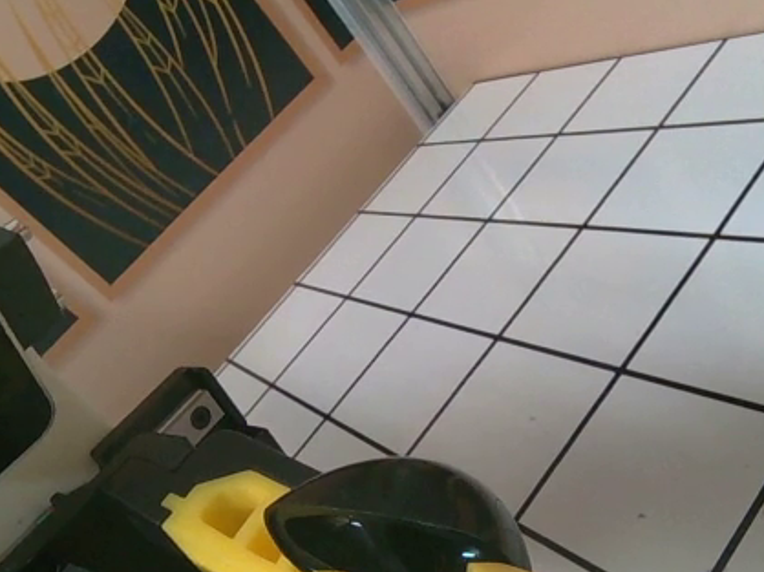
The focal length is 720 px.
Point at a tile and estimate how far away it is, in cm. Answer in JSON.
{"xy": [658, 479], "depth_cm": 32.7}
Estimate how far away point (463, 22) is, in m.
0.725
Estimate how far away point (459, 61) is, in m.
0.778
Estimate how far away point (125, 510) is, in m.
0.151
